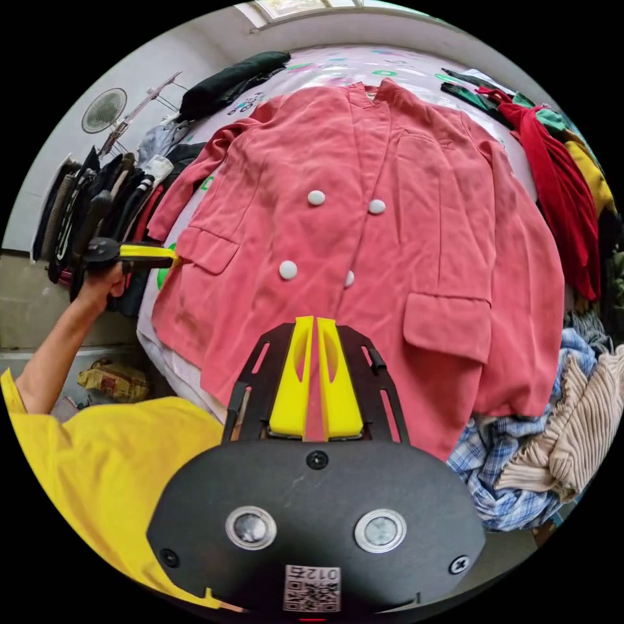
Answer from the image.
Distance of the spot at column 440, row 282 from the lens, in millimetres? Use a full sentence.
Looking through the camera, the spot at column 440, row 282 is about 161 mm away.
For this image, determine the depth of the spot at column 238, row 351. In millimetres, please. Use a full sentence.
The z-distance from the camera to the spot at column 238, row 351 is 241 mm.
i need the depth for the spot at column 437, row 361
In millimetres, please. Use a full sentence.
The spot at column 437, row 361 is at a depth of 158 mm.
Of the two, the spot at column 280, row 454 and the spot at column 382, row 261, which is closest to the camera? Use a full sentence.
Of the spot at column 280, row 454 and the spot at column 382, row 261, the one in front from the camera's view is the spot at column 280, row 454.
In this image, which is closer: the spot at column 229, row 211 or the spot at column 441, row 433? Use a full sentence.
Checking the spot at column 229, row 211 against the spot at column 441, row 433, the one with less depth is the spot at column 441, row 433.
